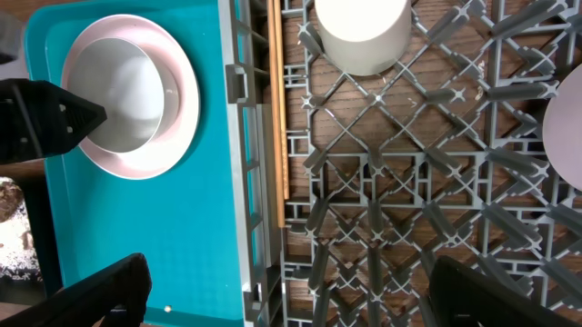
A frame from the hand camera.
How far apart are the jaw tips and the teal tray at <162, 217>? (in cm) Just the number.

32.9

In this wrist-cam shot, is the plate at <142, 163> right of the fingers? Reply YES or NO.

NO

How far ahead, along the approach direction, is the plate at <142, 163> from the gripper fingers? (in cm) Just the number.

25.5

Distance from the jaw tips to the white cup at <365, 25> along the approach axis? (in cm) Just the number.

13.2

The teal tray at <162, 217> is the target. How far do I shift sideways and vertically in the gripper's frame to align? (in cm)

16.4 left and 15.1 down

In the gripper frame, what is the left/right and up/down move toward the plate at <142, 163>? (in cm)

18.1 left and 8.1 down

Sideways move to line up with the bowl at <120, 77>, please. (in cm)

20.2 left

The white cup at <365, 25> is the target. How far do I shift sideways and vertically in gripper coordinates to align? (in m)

0.047 right and 0.073 up

